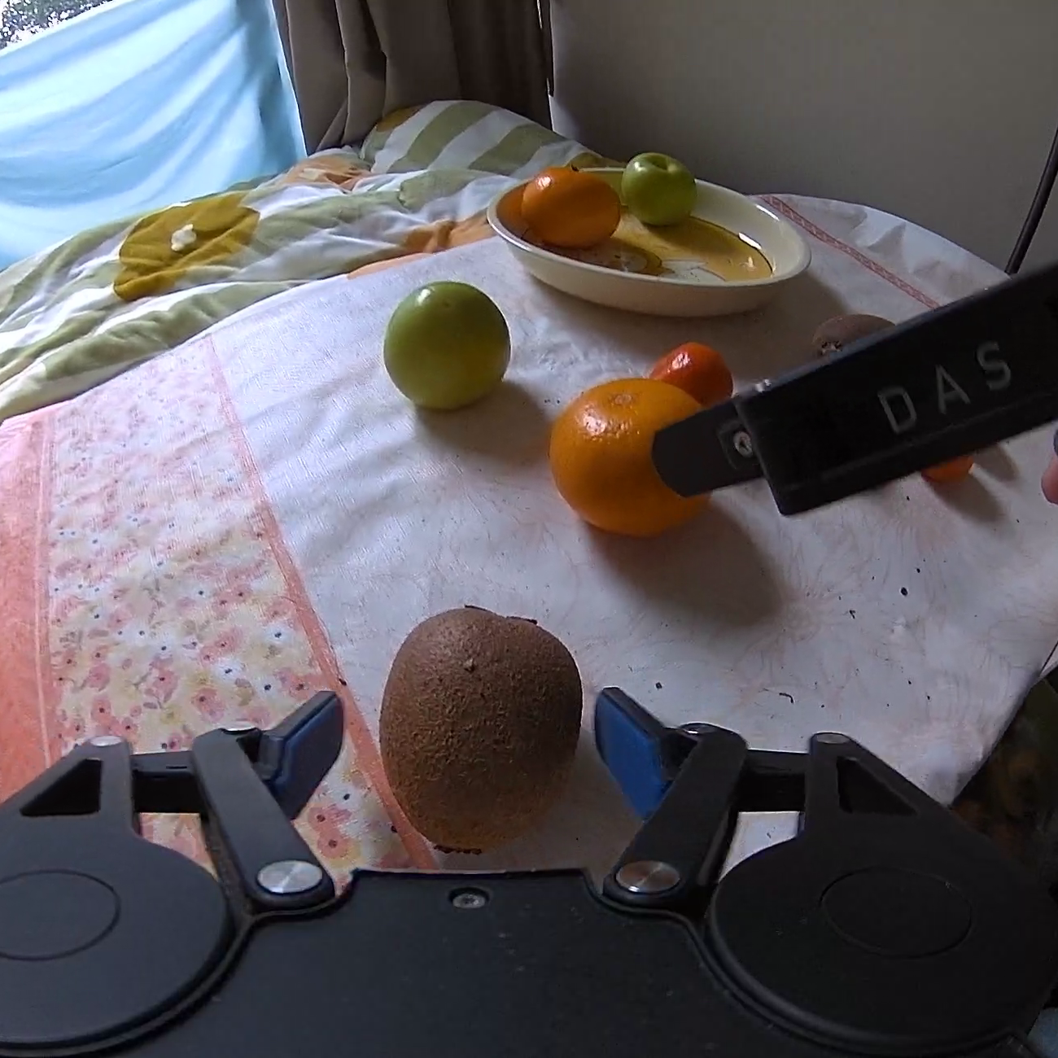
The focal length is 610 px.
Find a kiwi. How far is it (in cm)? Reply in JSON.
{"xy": [480, 714], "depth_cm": 12.4}
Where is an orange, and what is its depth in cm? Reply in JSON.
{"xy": [602, 439], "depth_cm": 18.6}
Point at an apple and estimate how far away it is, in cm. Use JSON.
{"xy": [657, 189], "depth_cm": 33.1}
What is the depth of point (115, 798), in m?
0.073
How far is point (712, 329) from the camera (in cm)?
29.1
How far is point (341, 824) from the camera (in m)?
0.159
